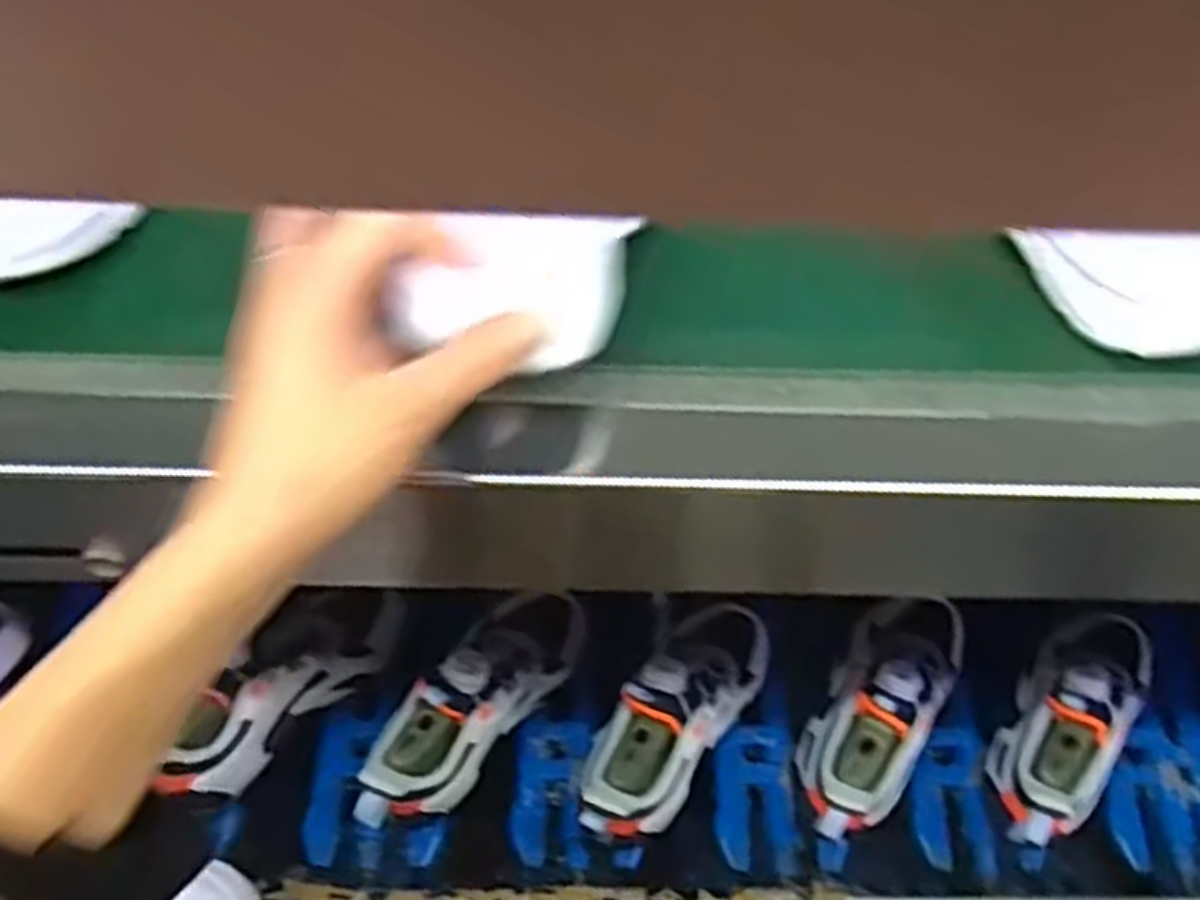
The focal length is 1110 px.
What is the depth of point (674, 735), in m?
0.704
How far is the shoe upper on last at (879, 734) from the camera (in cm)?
75.7
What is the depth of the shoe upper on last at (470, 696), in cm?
74.6
